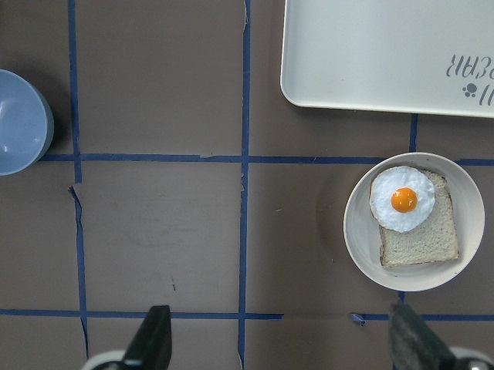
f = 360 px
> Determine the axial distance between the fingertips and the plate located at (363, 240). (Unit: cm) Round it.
36
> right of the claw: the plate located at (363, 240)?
Yes.
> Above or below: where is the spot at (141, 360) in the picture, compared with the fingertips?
Below.
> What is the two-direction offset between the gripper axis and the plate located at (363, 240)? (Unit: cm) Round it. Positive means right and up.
(15, -6)
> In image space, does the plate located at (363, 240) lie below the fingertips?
No.
